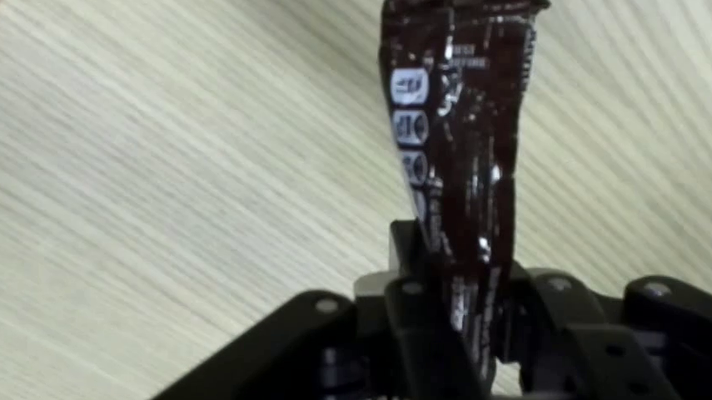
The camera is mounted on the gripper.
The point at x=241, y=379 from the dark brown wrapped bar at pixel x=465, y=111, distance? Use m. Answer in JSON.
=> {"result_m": 0.067}
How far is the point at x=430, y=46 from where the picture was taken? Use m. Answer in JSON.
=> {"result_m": 0.121}
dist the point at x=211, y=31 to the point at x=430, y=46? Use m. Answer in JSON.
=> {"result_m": 0.096}
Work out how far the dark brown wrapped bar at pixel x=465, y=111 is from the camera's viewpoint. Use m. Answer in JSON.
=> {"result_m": 0.124}
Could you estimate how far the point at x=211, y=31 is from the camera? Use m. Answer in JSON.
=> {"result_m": 0.192}
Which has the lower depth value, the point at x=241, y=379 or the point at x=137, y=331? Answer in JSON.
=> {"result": "point at x=241, y=379"}
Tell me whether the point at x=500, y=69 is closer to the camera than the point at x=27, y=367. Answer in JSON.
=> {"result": true}
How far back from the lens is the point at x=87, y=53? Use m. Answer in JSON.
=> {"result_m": 0.190}
